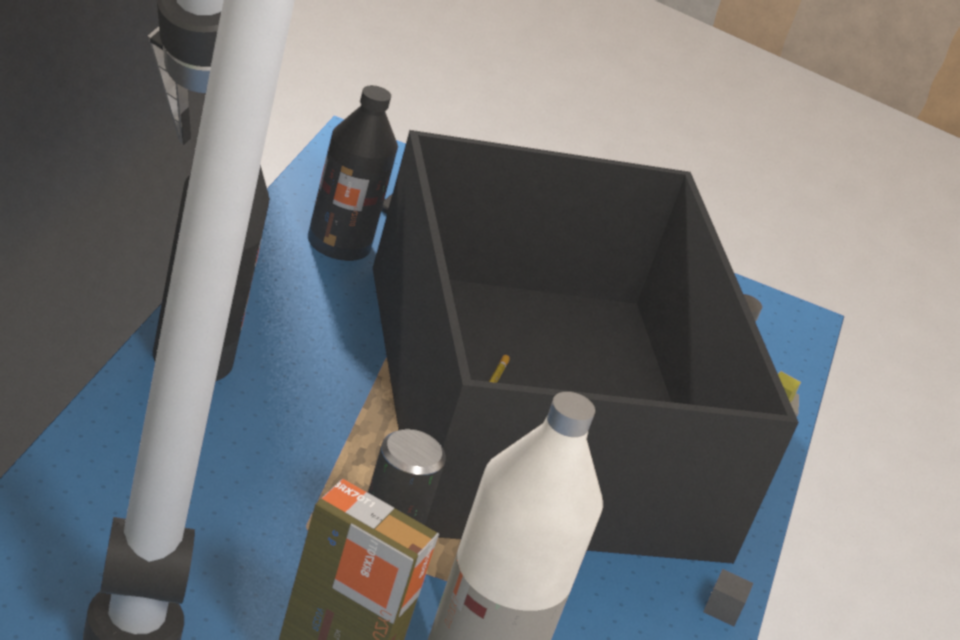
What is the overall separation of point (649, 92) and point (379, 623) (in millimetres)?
2796

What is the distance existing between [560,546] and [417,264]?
1.569ft

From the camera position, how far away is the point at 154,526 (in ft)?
4.209

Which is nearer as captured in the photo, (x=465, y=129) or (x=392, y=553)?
(x=392, y=553)

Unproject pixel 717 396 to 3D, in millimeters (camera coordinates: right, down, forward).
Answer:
(224, 72, 1696)

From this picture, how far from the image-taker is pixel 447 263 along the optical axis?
187.1 centimetres

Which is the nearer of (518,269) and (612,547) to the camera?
(612,547)

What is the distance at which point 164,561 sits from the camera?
51.22 inches

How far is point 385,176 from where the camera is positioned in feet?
5.987

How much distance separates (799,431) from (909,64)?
2.535 m

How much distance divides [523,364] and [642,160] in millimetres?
1975

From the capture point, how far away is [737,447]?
1.547 meters

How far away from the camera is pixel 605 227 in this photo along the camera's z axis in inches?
73.68

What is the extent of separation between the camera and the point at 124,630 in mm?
1339

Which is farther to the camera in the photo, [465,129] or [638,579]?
[465,129]

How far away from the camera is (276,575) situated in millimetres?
1476

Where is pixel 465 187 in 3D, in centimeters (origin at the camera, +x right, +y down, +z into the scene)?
(-1.5, -13.4, 181.7)
